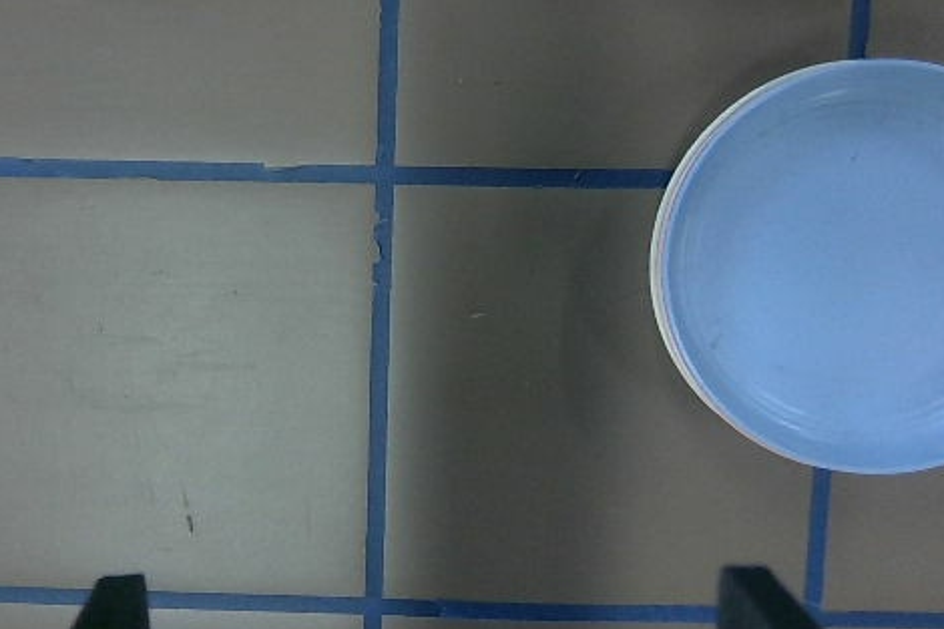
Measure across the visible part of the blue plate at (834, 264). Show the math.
Physical span ≈ 20.5 cm
Edges: (820, 65), (820, 467)
Span in pixels = 467 - 65 = 402 px
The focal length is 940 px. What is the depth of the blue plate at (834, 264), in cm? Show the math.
Distance = focal length * physical span / span in pixels = 940 * 20.5 / 402 = 47.9 cm
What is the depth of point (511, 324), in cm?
50.6
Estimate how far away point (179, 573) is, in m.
0.533
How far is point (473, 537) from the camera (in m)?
0.523
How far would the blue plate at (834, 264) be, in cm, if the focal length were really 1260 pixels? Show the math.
Distance = focal length * physical span / span in pixels = 1260 * 20.5 / 402 = 64.3 cm
